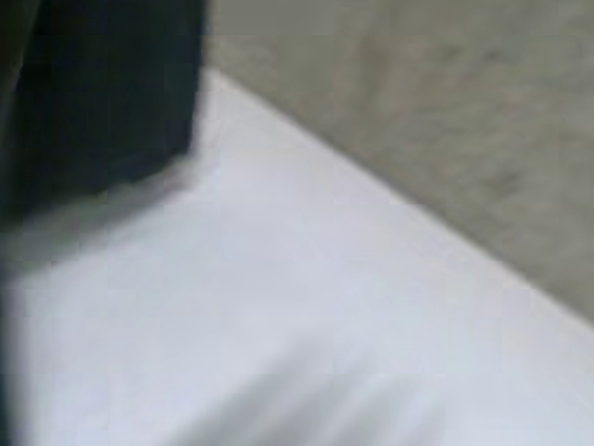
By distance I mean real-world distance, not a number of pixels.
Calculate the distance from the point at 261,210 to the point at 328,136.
Somewhere around 0.253 meters.
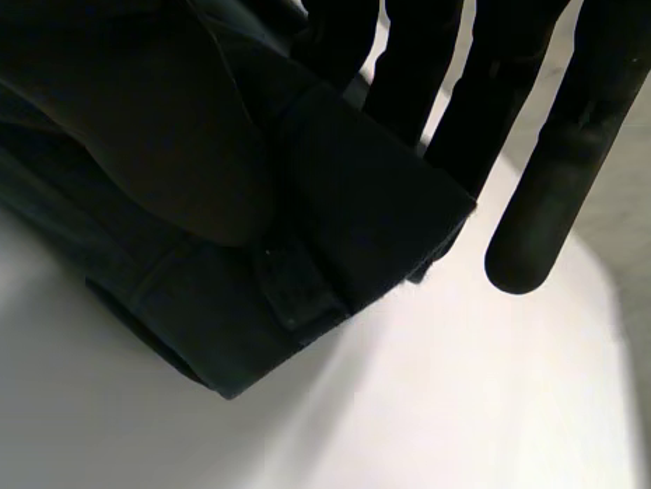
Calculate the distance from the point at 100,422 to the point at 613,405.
Somewhere around 0.397 meters.
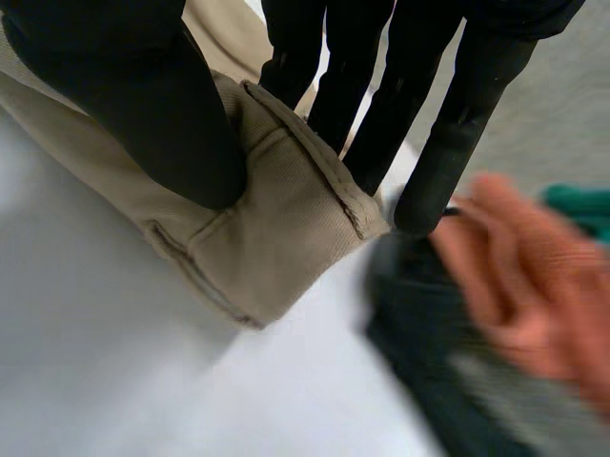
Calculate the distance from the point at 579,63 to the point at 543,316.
Somewhere around 0.464 meters.
